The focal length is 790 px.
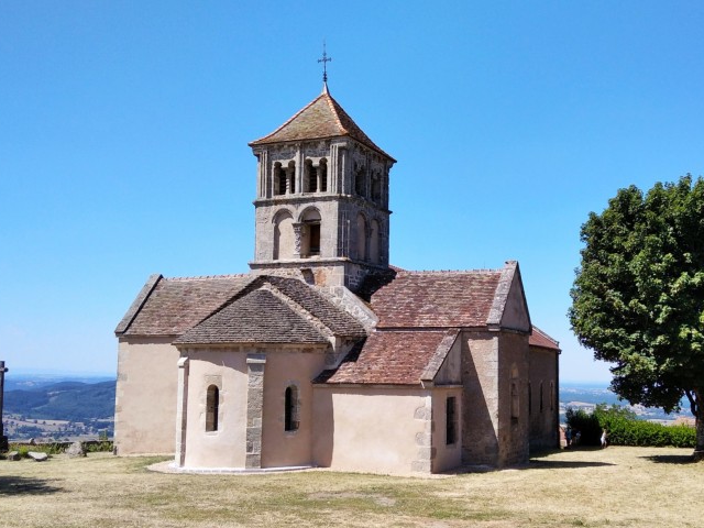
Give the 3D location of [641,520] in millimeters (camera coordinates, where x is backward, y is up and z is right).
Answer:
(-19426, -6384, 7204)

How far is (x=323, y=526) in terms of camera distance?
720 inches

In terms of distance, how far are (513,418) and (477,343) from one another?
4.03 metres

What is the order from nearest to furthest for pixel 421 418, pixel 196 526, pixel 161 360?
pixel 196 526 → pixel 421 418 → pixel 161 360

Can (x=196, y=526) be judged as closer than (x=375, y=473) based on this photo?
Yes

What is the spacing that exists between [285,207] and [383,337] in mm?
8634

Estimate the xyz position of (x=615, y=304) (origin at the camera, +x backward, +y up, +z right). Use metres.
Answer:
(-31.77, -1.63, 10.70)

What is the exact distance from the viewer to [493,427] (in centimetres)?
3124

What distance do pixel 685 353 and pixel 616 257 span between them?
4.65 m

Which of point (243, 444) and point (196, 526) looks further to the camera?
point (243, 444)

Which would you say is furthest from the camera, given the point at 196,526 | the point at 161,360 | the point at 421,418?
the point at 161,360

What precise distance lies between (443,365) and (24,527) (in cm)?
1644

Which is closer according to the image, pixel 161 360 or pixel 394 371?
pixel 394 371

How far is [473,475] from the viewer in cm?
2852

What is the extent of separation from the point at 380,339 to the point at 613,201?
11.7m

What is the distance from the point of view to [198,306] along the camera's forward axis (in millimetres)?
37971

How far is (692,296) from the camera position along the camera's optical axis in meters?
30.8

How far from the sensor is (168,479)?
2692 cm

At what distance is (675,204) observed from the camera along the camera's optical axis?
31510 millimetres

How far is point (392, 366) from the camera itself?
29.9m

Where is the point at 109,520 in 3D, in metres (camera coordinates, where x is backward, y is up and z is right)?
(-18.59, -6.06, -5.72)

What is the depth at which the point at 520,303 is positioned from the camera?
34752mm

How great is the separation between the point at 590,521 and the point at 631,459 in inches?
701
